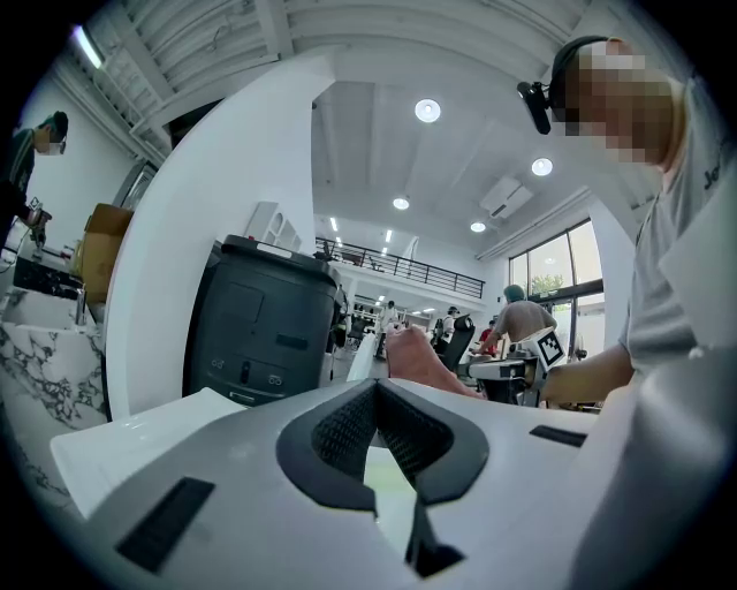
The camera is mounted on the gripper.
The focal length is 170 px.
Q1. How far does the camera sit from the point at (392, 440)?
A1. approximately 9 cm

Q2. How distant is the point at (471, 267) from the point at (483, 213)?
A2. approximately 226 cm

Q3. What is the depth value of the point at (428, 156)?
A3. approximately 402 cm

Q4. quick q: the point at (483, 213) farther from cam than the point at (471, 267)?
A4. no

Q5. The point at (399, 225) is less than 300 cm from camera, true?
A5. no

